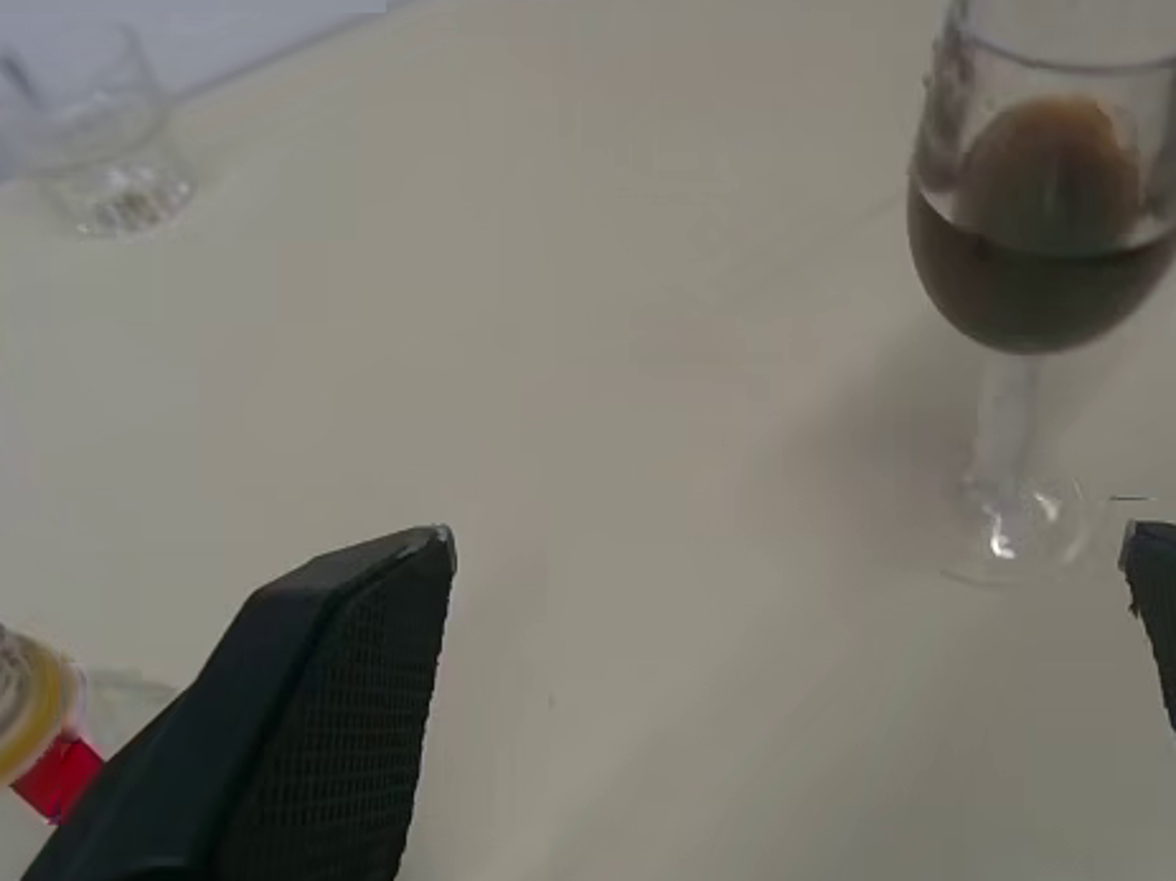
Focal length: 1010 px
- Horizontally speaking, does the little dark brown drink need to move left or right to be in the middle of the image?
- left
- To reach the little dark brown drink, which vertical direction in the picture must the bottle travel?
- up
- Moving the little dark brown drink horizontally to reach the bottle: right or left?
- left
- Based on the photo, is the little dark brown drink narrow enough to grip with fingers that open to 4 cm?
- no
